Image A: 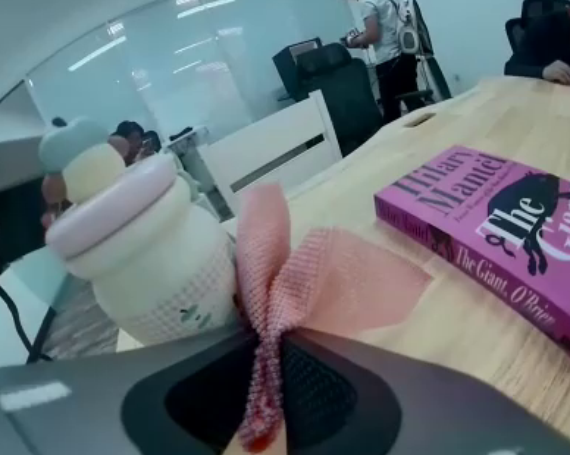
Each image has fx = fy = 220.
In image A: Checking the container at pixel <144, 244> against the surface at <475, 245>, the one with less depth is the container at pixel <144, 244>.
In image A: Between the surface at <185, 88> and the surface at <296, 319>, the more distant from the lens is the surface at <185, 88>.
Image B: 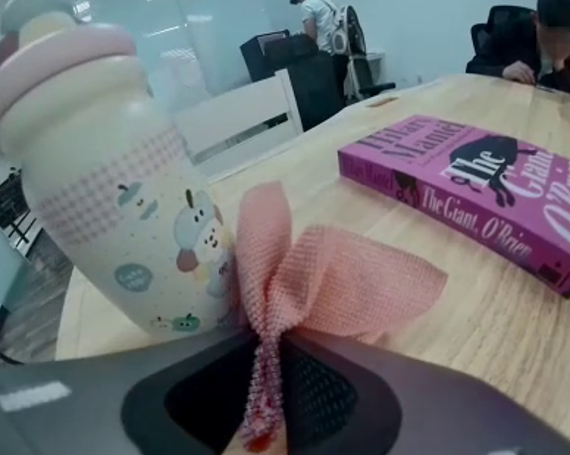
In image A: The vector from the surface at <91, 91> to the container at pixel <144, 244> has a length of 9.6 feet.
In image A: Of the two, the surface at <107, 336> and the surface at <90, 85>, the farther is the surface at <90, 85>.
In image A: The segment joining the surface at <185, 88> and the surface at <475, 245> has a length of 9.3 feet.
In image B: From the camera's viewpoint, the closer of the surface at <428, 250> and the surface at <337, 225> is the surface at <428, 250>.
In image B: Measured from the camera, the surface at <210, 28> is 6.4 feet away.
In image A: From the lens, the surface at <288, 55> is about 6.2 feet away.
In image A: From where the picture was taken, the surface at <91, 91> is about 5.3 feet away.
